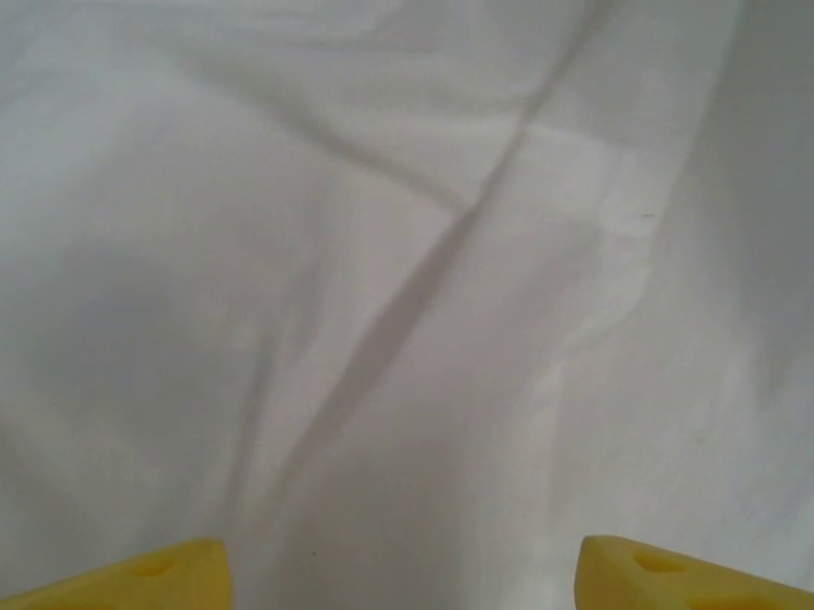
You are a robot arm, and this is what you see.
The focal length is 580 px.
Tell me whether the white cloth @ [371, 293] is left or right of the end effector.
left
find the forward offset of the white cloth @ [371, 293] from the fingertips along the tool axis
roughly 5.0 inches
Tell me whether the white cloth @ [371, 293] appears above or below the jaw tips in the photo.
above
